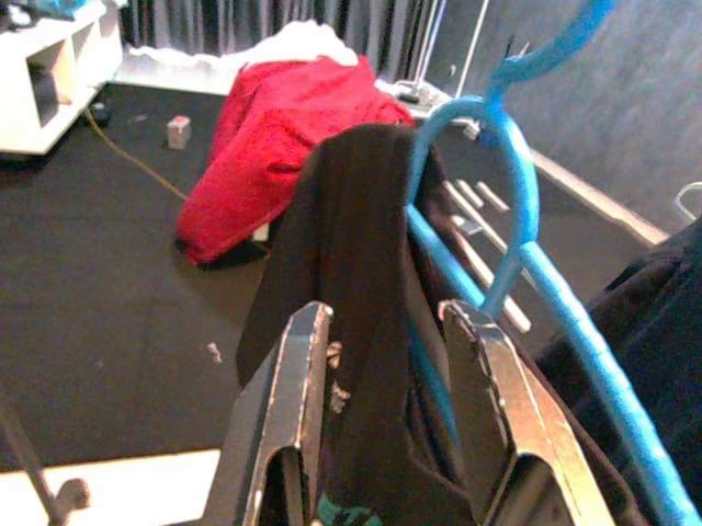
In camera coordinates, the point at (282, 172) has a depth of 122.2 cm.
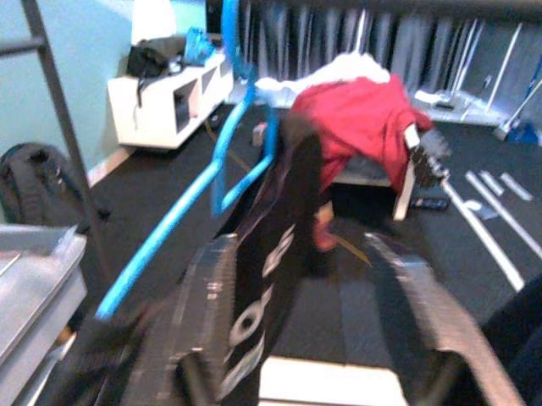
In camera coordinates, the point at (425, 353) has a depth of 6.9 cm.
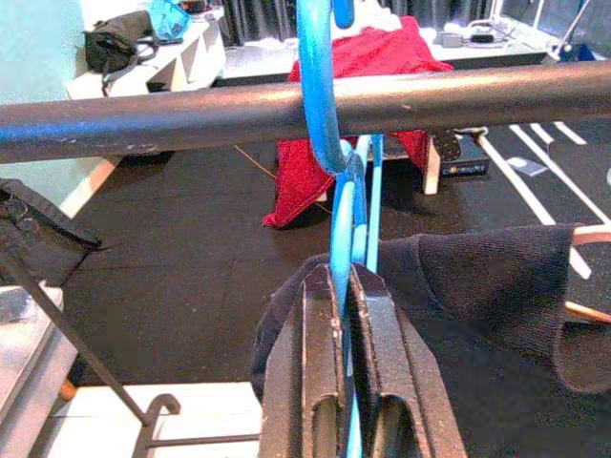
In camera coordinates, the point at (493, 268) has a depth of 14.4 cm.
